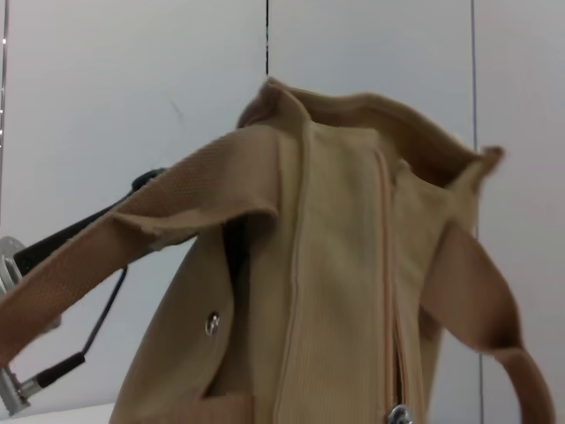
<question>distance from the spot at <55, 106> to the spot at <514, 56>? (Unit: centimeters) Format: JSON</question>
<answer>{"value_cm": 61.4}</answer>
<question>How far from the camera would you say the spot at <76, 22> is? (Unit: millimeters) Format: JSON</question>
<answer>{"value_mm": 747}</answer>
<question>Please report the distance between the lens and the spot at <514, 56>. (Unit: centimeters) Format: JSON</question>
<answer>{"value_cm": 69.7}</answer>
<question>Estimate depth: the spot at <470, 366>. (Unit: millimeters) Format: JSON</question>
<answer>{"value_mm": 719}</answer>
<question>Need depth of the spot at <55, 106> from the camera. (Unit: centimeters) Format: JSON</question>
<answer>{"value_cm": 73.7}</answer>
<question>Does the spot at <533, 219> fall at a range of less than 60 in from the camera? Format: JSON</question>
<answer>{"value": true}</answer>
